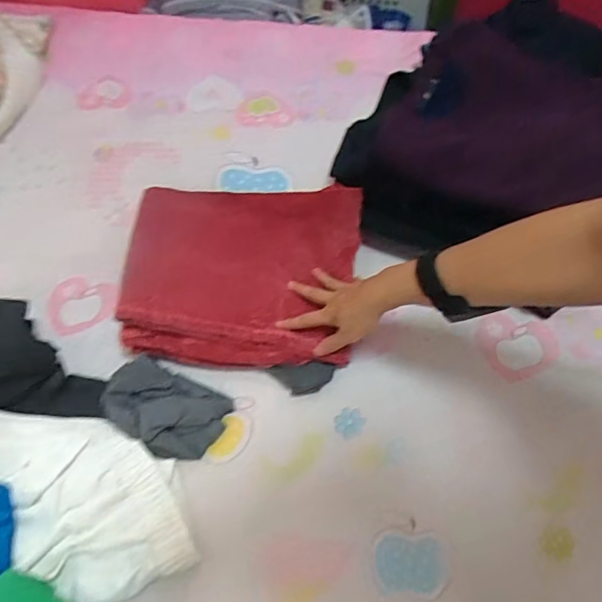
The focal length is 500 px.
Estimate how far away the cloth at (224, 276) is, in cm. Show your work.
Edges: (121, 276), (353, 276)
True size ~ 31.0 cm
Size in pixels = 353 - 121 = 232 px
Depth = focal length * true size / size in pixels = 500 * 31.0 / 232 = 66.8 cm
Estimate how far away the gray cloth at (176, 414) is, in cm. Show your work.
Edges: (107, 381), (219, 437)
True size ~ 15.6 cm
Size in pixels = sqrt((219 - 107)**2 + (437 - 381)**2) = 125 px
Depth = focal length * true size / size in pixels = 500 * 15.6 / 125 = 62.4 cm
